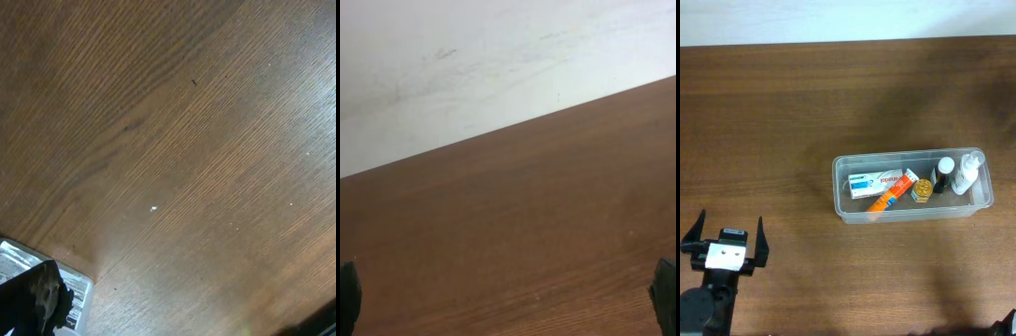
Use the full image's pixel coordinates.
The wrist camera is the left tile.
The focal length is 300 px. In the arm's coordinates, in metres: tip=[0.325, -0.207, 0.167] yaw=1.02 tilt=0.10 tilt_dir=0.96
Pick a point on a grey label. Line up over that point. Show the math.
Grey label: pixel (0, 269)
Spot straight below the gripper: (188, 119)
Gap right in the picture ≈ -0.164 m
Gap up in the picture ≈ -0.116 m
Picture right, in the arm's axes = (cos(yaw), sin(yaw)) = (cos(1.02), sin(1.02)) = (0.523, 0.852)
Picture up, in the arm's axes = (-sin(yaw), cos(yaw)) = (-0.852, 0.523)
Move = gap right * picture right + gap up * picture up = -0.164 * (0.523, 0.852) + (-0.116) * (-0.852, 0.523) = (0.013, -0.200) m
Goal = tip + move = (0.325, -0.207) + (0.013, -0.200) = (0.338, -0.407) m
Distance to move = sqrt(0.013^2 + (-0.200)^2) = 0.200 m
Already lined up (within 0.02 m)? 0.200 >= 0.02, so no
